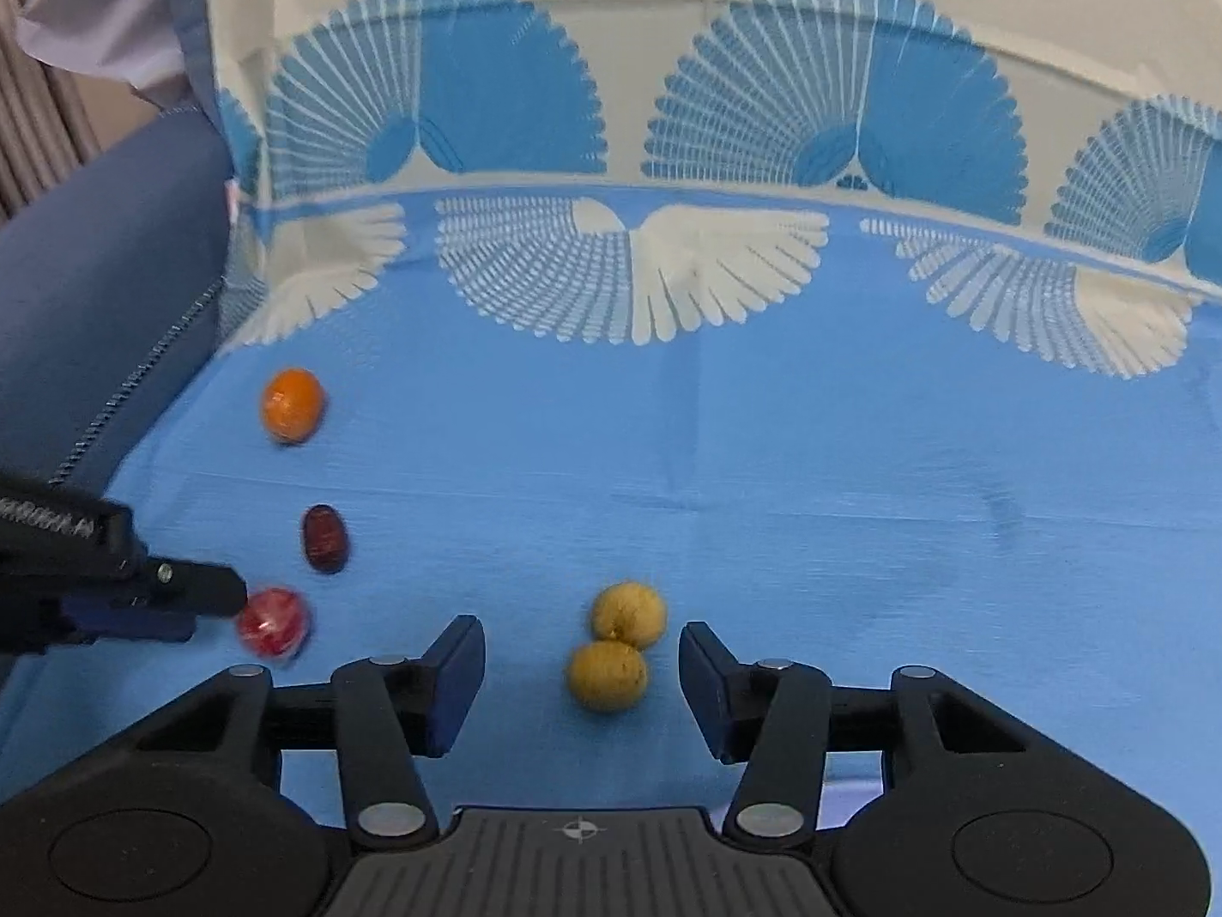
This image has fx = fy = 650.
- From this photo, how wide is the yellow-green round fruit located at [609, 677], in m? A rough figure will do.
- 0.03 meters or so.
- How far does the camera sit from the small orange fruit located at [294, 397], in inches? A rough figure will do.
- Roughly 13 inches from the viewpoint.
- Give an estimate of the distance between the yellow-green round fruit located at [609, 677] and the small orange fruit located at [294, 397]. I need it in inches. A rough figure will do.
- That's roughly 9 inches.
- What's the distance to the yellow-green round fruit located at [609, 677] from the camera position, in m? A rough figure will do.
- That's 0.22 meters.
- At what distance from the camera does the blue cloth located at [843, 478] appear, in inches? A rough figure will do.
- 11 inches.
